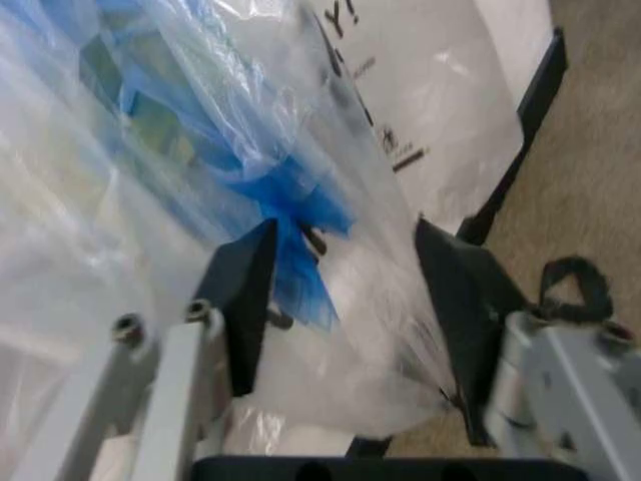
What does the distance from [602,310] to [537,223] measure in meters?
0.113

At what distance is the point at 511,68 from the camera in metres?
0.432

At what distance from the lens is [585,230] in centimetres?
37.5

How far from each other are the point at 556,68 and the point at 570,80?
0.092ft

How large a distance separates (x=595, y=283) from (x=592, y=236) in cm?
4.9

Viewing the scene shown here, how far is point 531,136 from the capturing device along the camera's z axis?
0.477 metres

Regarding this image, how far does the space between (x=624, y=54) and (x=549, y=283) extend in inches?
12.15

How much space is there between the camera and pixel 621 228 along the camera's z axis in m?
0.356

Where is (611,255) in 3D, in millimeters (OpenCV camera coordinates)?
(313, 11, 348)

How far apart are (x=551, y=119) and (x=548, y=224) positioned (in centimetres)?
15.7

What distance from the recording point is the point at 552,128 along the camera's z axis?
18.71 inches

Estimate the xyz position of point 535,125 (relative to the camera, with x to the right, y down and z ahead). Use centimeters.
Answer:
(31.8, -12.9, 47.8)

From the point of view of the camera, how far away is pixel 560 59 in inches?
19.61

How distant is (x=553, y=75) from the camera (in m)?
0.491

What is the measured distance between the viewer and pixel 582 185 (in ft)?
1.331

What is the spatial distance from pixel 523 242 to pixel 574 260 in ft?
0.186

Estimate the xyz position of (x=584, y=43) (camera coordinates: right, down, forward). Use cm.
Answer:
(42.4, -23.9, 52.0)

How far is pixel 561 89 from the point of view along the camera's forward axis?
0.500 m
